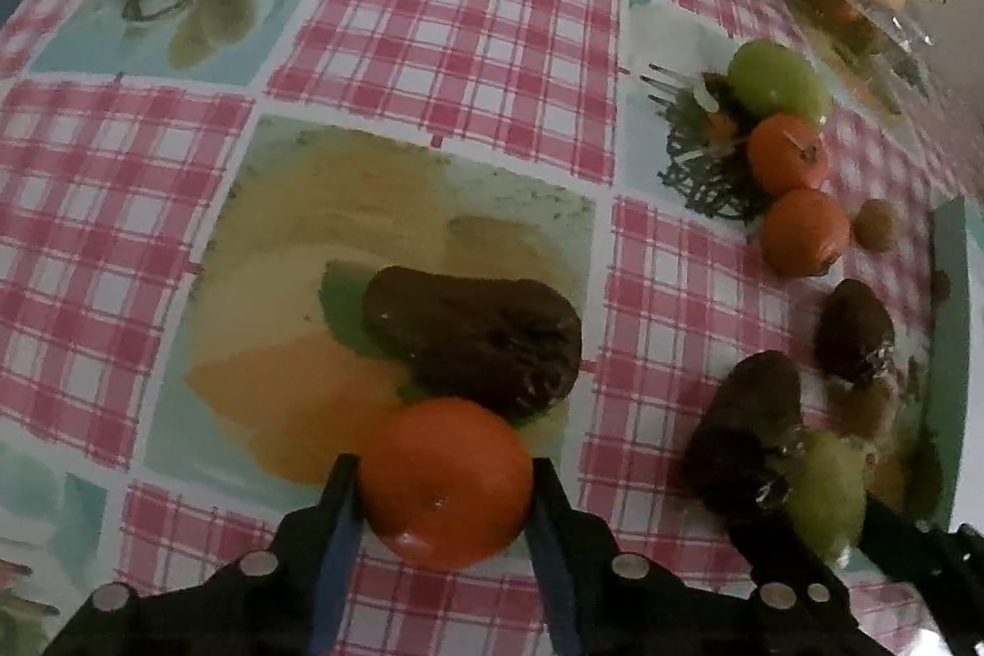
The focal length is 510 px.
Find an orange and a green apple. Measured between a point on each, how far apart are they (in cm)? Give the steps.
Orange: at (444, 479), depth ≈ 9.9 cm
Green apple: at (768, 78), depth ≈ 15.5 cm
Offset across the image ≈ 19.1 cm
Depth offset = 15.5 - 9.9 = 5.6 cm
Straight-line distance = sqrt(offset across the image^2 + depth offset^2) = sqrt(19.1^2 + 5.6^2) = 19.9 cm
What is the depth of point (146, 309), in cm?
12.9
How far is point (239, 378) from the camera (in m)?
0.13
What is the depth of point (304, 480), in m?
0.13
